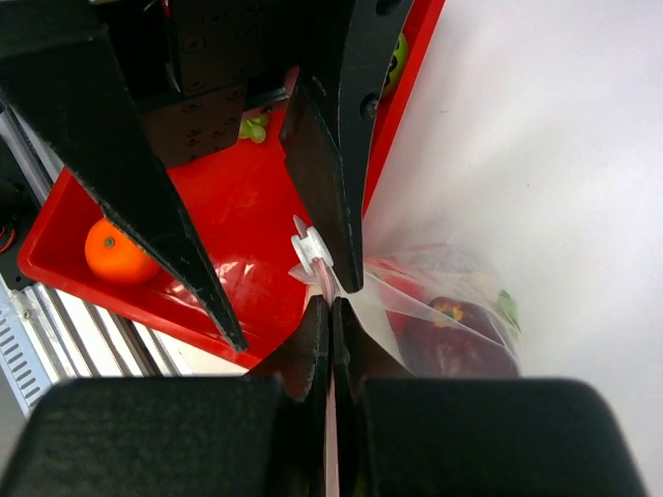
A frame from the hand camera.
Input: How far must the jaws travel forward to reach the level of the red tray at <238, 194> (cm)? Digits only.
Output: 25.8
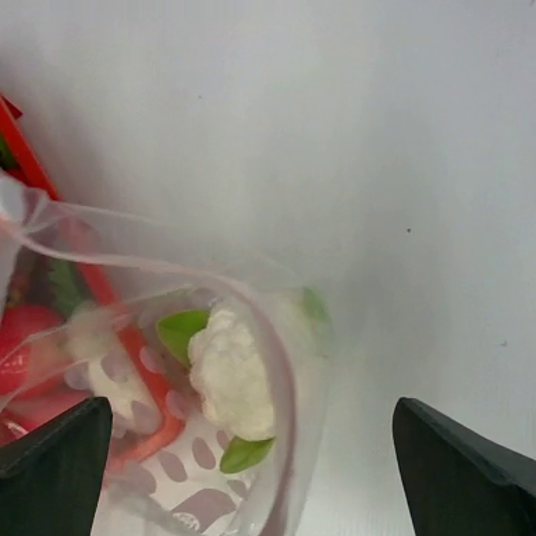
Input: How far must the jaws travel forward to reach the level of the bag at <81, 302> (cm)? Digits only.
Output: 23.6
